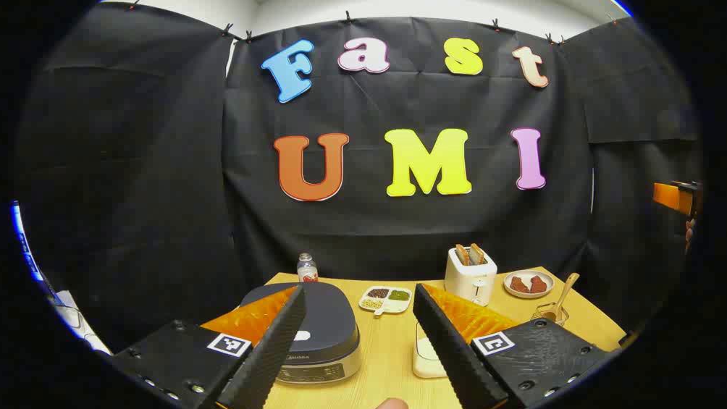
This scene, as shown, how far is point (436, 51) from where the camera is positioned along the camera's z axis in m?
0.81

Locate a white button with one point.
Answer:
(302, 336)

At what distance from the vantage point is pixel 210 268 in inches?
31.64

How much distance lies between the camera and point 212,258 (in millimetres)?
821

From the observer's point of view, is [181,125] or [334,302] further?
[181,125]

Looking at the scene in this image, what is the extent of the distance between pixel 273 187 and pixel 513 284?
1041mm

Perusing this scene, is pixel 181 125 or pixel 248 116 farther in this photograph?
pixel 248 116

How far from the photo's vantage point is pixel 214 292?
0.80 metres

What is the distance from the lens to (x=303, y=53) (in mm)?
856

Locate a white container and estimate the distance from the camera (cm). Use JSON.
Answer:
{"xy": [423, 359], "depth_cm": 35.9}

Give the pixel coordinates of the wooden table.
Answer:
[389,373]

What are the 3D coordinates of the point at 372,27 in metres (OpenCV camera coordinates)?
(0.042, -0.987, 0.817)

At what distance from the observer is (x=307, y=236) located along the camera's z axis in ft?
3.06

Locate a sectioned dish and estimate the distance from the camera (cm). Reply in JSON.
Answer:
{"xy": [385, 299], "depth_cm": 70.1}

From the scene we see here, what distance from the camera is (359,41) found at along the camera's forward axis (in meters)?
0.83

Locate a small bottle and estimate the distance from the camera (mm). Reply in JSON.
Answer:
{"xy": [307, 267], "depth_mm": 672}

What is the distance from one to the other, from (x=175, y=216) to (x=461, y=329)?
97.0cm

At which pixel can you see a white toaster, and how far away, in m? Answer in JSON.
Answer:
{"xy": [470, 276], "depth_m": 0.563}

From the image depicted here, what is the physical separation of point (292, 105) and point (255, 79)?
29.4 centimetres

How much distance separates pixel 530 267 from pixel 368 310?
0.82 meters

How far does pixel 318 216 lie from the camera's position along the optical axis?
0.92m

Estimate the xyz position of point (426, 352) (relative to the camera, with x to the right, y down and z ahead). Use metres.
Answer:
(0.132, 0.366, 0.386)

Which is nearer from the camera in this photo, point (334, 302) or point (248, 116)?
point (334, 302)
